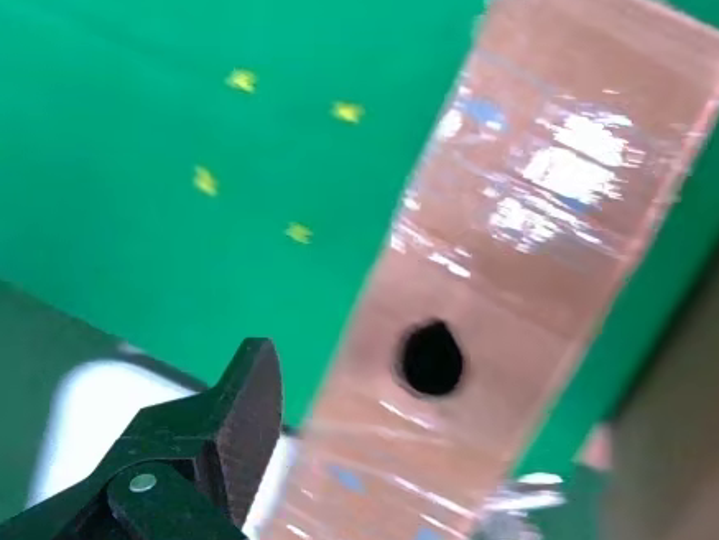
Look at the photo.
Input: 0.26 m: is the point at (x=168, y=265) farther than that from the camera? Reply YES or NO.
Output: YES
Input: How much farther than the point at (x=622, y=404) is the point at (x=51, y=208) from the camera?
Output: 0.086 m
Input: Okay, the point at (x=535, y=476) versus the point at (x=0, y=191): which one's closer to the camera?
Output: the point at (x=535, y=476)
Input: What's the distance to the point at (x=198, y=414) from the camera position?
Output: 0.122 m
